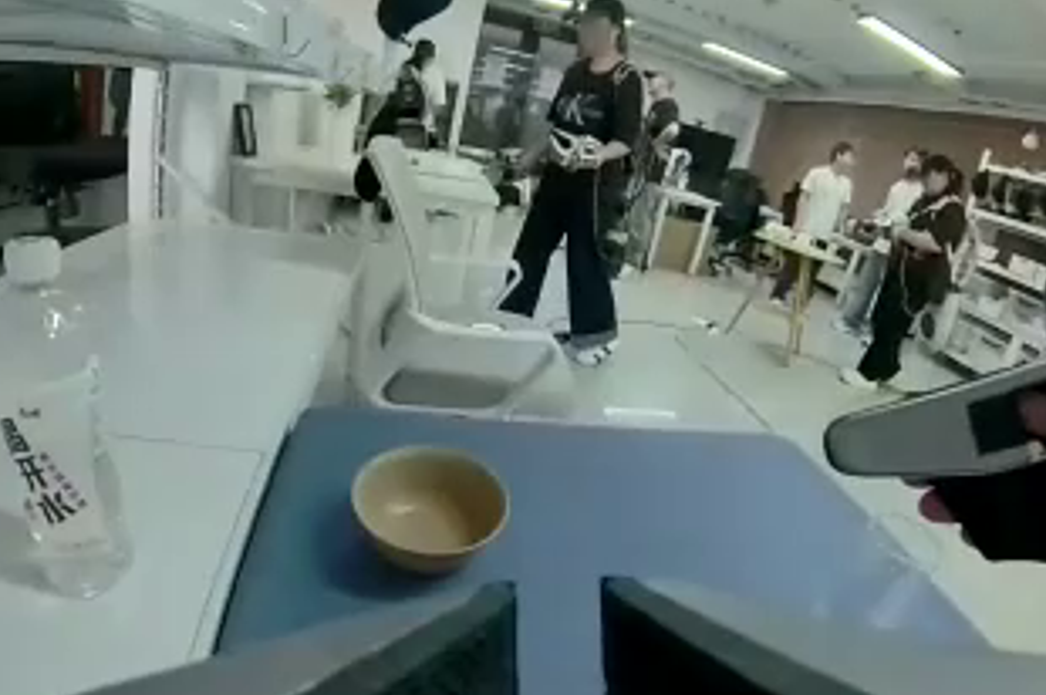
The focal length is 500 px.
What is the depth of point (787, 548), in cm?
44.5
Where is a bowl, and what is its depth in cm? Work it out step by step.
Pixel: (430, 507)
Opposite edges: (390, 453), (468, 554)
Apparent size = √((468 − 390)² + (554 − 453)²) = 128 px
Actual size ≈ 10.1 cm
Distance = focal length × actual size / apparent size = 500 × 10.1 / 128 = 39.5 cm
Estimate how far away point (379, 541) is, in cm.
31.1
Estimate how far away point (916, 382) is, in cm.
310.3
